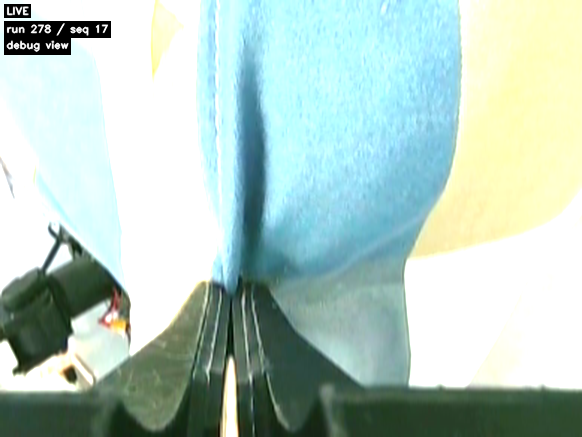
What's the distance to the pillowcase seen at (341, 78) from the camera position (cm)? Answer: about 11.7cm
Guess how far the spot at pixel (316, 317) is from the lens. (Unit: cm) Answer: about 14.0cm
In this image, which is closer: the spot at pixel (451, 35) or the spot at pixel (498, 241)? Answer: the spot at pixel (451, 35)
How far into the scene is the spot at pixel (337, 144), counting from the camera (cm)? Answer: about 12.0cm
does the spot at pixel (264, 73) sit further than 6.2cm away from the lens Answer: yep
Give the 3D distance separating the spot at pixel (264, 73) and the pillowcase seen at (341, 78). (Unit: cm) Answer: about 1.5cm
